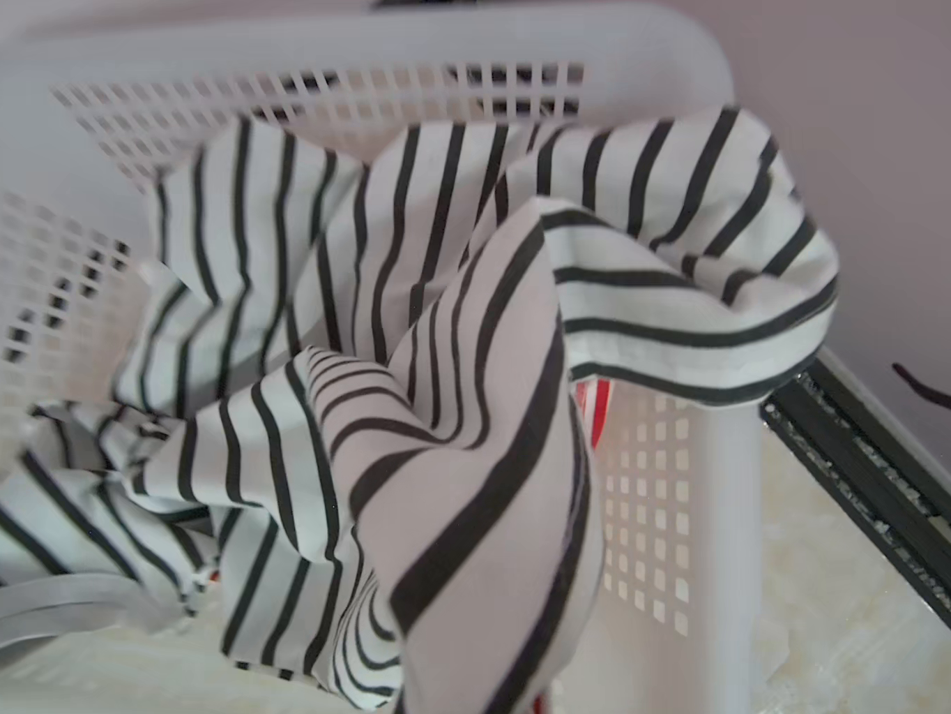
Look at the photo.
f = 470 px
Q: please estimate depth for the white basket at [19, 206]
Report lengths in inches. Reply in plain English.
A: It's 9.5 in away.
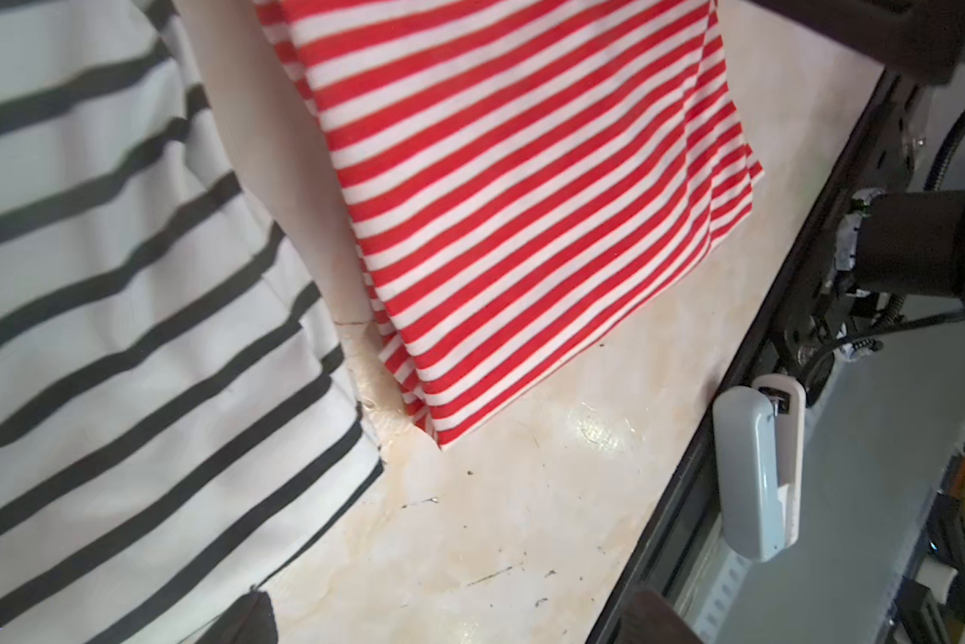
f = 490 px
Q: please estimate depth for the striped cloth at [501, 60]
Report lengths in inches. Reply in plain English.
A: It's 5.8 in away.
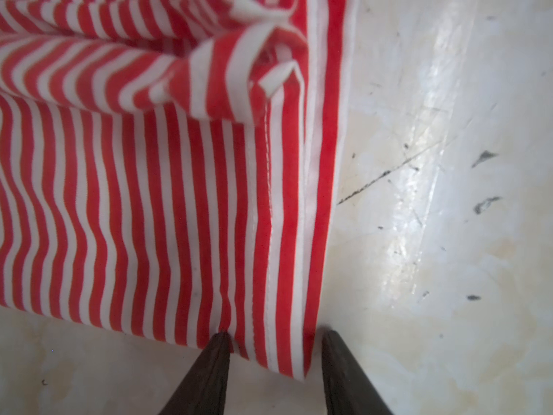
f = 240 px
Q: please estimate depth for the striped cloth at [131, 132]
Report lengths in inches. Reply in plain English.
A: It's 3.5 in away.
